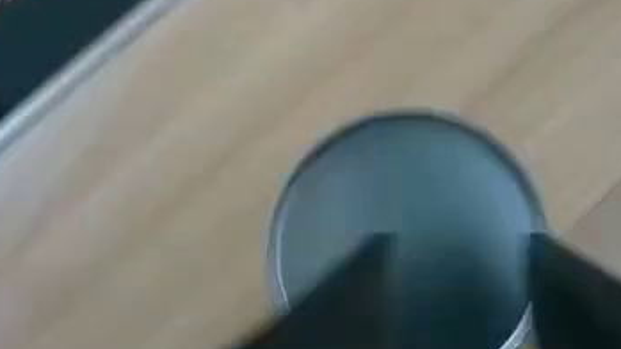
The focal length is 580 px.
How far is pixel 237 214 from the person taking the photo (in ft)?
0.82

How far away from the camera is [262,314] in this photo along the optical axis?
240mm

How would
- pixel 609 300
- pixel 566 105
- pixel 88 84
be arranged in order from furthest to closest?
pixel 88 84, pixel 566 105, pixel 609 300

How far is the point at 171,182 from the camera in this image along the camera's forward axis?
261 mm

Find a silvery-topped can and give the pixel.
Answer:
(403, 212)

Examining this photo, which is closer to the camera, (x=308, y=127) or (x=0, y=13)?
(x=308, y=127)

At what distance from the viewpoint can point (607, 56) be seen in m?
0.23

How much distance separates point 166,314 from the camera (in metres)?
0.25

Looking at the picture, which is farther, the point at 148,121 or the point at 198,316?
the point at 148,121

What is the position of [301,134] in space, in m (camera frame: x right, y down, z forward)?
(-0.003, -0.017, 0.252)

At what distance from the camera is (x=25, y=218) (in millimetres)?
273

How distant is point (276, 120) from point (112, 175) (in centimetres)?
7.5

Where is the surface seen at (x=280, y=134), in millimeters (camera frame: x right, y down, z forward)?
(-12, -17, 254)

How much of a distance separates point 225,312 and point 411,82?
12.3cm

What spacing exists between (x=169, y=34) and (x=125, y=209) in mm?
81

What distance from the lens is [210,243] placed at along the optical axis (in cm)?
25.1

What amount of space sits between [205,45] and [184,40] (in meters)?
0.01

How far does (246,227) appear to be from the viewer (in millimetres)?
249
